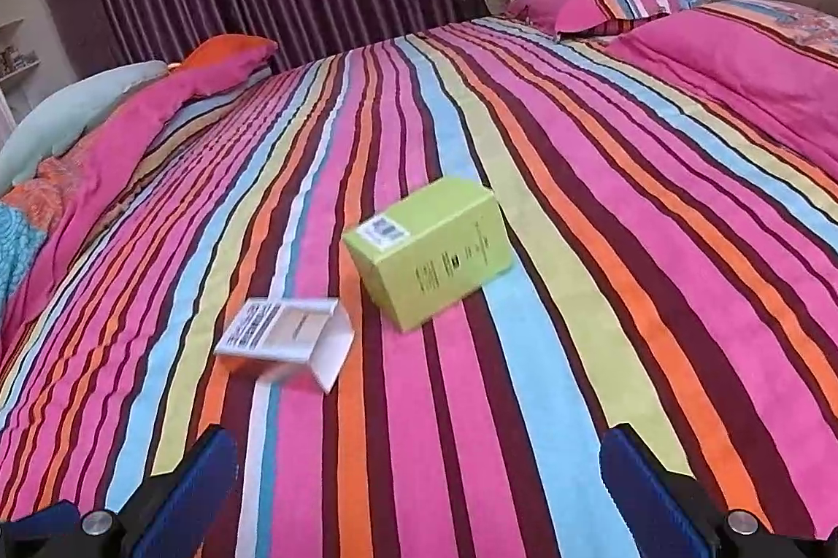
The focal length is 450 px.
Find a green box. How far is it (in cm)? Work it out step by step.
Pixel: (427, 252)
Endpoints: (404, 198), (462, 297)
Size in pixels = sqrt((462 - 404)^2 + (297 - 198)^2) = 115 px
Real size: about 7.1 cm
Depth = focal length * real size / size in pixels = 450 * 7.1 / 115 = 27.8 cm
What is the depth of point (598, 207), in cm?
31.7
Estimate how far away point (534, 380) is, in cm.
22.2
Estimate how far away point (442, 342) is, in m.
0.256
